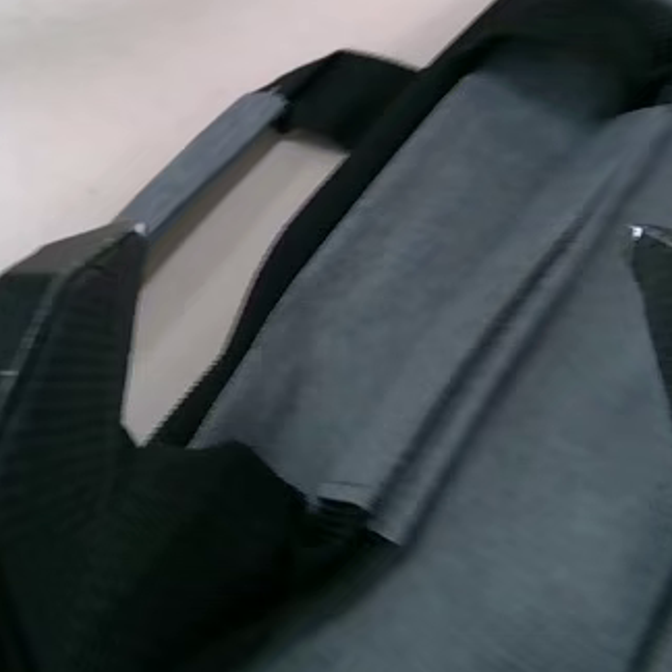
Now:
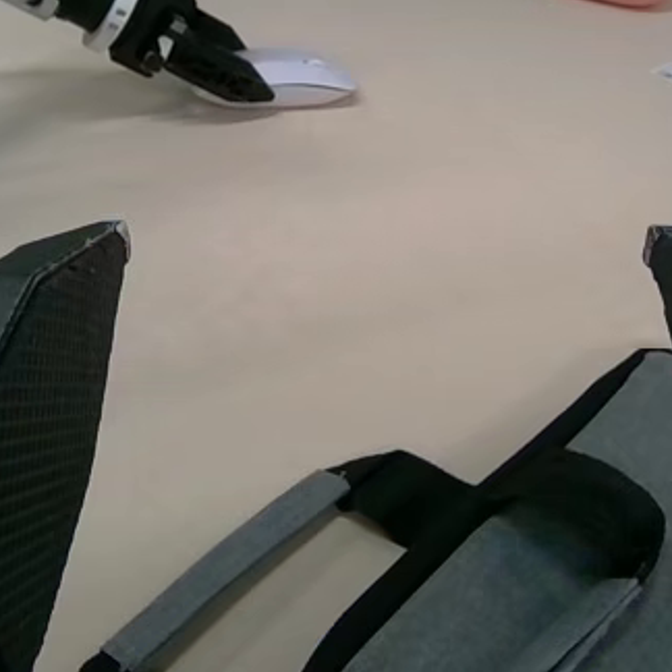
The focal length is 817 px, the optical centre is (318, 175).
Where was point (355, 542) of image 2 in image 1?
[305, 164]
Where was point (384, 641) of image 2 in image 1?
[339, 246]
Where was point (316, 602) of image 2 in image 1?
[265, 236]
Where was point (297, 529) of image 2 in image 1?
[227, 161]
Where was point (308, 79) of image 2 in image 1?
out of view
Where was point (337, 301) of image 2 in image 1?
out of view
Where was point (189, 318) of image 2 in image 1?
out of view
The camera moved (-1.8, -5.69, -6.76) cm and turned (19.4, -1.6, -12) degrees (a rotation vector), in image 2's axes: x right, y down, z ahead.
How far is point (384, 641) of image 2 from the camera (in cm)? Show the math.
Match in image 1: (339, 246)
Lens distortion: too large to triangulate
Estimated depth ≈ 21.5 cm
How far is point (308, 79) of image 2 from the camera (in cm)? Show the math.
Match in image 1: out of view, so can't triangulate
Estimated depth ≈ 54.5 cm
